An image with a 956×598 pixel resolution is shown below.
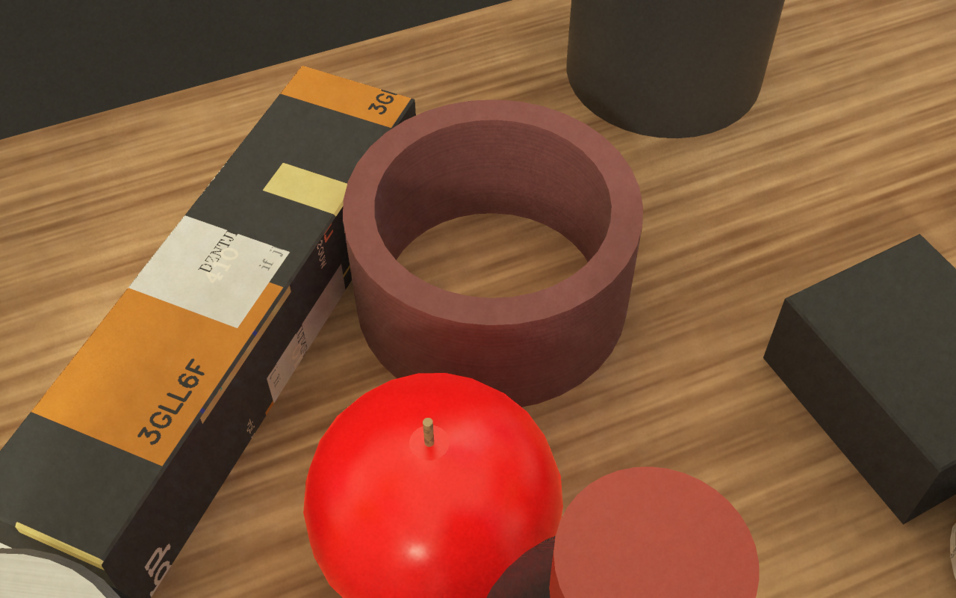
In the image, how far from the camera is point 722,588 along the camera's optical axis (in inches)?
6.21

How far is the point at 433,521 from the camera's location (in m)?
0.270

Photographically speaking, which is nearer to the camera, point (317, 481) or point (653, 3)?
point (317, 481)

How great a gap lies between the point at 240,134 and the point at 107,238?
2.70 inches

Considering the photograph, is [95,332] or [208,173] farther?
[208,173]

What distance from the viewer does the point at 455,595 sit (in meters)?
0.274

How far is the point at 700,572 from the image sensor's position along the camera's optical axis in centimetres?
15.9

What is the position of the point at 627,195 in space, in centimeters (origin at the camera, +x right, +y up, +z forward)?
(4.8, 3.3, 35.2)

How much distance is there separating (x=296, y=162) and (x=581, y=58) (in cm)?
12.8

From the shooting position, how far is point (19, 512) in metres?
0.295

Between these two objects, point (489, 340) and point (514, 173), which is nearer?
point (489, 340)

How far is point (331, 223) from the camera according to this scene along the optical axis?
35.8cm

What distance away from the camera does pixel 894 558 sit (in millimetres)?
329

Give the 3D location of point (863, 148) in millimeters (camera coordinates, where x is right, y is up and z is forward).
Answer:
(152, 59, 432)

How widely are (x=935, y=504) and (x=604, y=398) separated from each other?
0.107 m

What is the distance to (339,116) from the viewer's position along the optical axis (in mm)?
386

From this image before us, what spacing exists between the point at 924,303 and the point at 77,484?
0.258 m

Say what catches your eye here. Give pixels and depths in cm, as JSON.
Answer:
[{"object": "box", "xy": [880, 370], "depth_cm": 32.7}]
